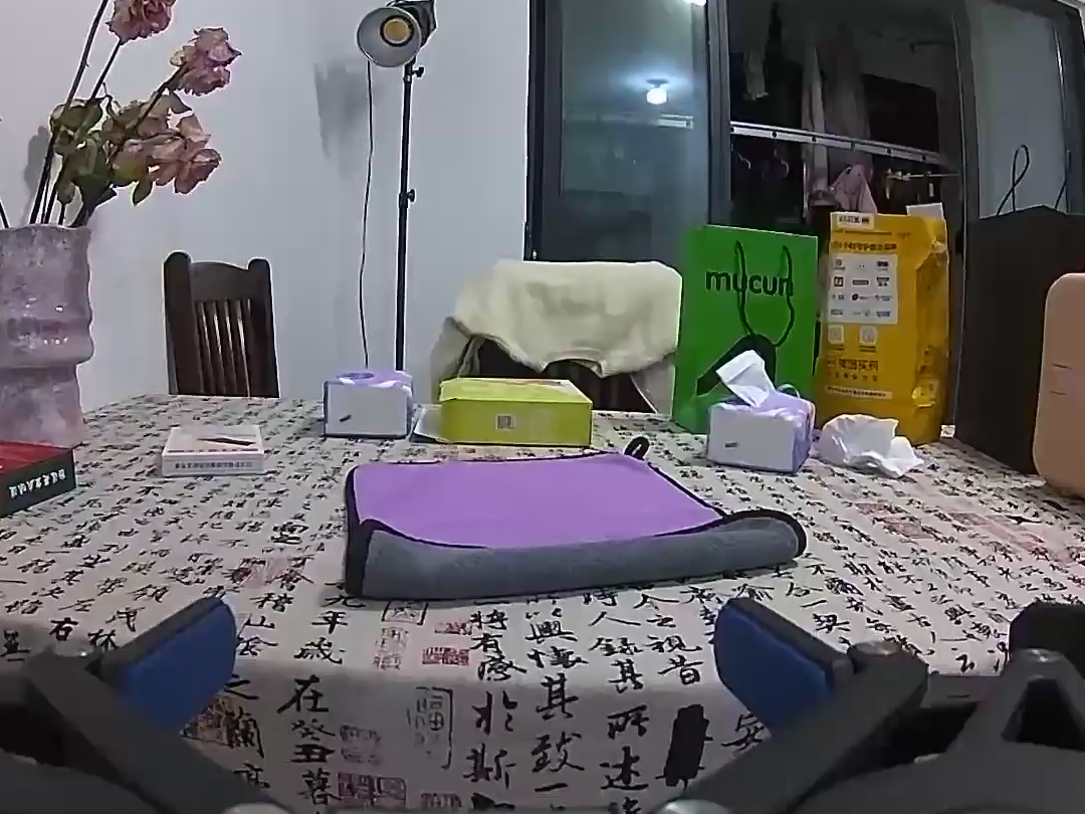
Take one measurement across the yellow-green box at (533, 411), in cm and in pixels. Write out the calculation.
Real size ≈ 16.7 cm
Opposite edges: (441, 409), (591, 413)
Size in pixels = sqrt((591 - 441)^2 + (413 - 409)^2) = 150 px
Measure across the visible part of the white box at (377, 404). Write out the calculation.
Real size ≈ 10.2 cm
Opposite edges: (323, 404), (414, 404)
Size in pixels = 414 - 323 = 91 px
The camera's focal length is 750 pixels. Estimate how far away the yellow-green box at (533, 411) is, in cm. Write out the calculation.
Distance from the camera = focal length * real size / size in pixels = 750 * 16.7 / 150 = 83.5 cm
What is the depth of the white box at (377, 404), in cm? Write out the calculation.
Distance from the camera = focal length * real size / size in pixels = 750 * 10.2 / 91 = 84.1 cm
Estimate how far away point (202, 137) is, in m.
0.691
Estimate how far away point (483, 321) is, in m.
1.724
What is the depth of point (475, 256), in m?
2.285
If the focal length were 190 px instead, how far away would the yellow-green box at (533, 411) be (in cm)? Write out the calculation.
Distance from the camera = focal length * real size / size in pixels = 190 * 16.7 / 150 = 21.2 cm
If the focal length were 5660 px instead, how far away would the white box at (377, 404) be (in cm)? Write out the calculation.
Distance from the camera = focal length * real size / size in pixels = 5660 * 10.2 / 91 = 634.4 cm
